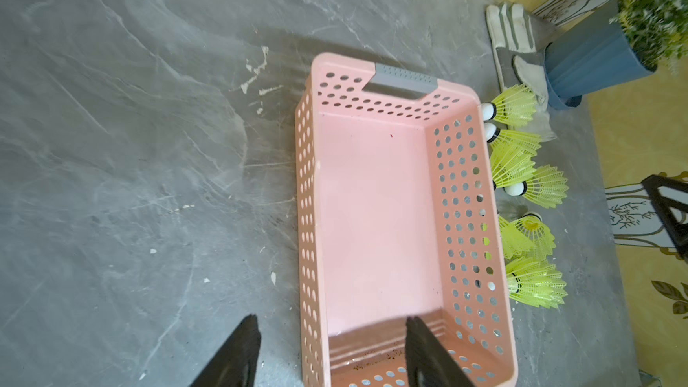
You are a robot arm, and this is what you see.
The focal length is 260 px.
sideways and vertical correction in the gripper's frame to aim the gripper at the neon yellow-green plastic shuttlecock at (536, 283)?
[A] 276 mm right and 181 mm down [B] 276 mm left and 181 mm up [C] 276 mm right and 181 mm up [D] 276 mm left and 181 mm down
[A]
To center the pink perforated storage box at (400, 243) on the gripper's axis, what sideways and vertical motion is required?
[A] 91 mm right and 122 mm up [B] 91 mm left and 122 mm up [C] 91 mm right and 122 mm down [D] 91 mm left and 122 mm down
[C]
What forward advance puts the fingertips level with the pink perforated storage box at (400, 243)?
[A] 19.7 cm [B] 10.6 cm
[A]
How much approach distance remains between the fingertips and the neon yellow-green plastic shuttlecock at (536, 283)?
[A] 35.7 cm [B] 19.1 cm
[B]
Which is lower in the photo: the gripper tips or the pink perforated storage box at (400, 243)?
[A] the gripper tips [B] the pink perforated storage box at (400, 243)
[A]
